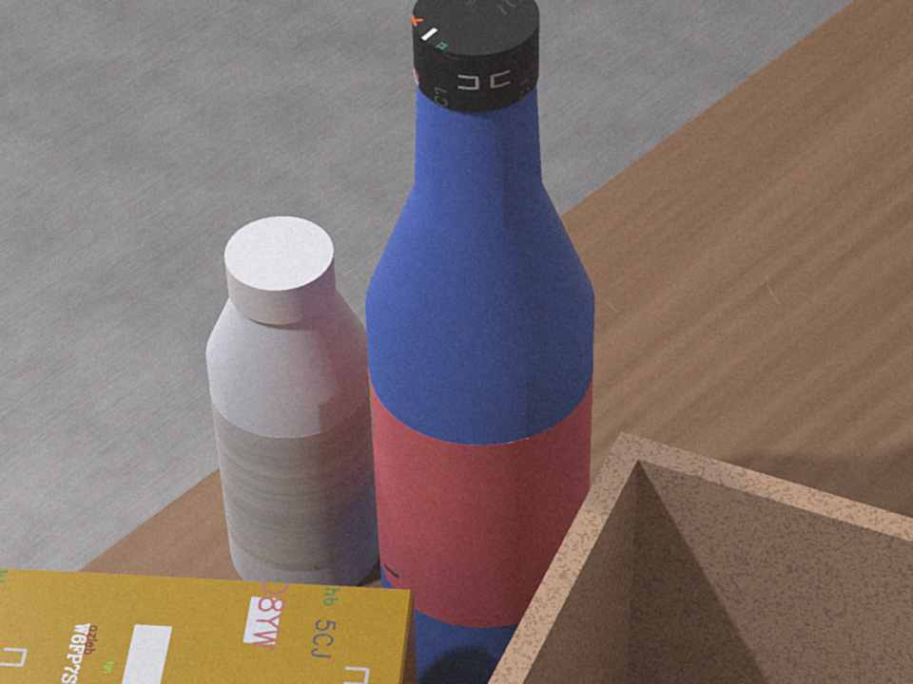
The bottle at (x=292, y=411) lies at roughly 69.7 centimetres from the camera.
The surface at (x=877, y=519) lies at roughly 61.7 centimetres from the camera.
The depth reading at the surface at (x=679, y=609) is 66.7 centimetres.
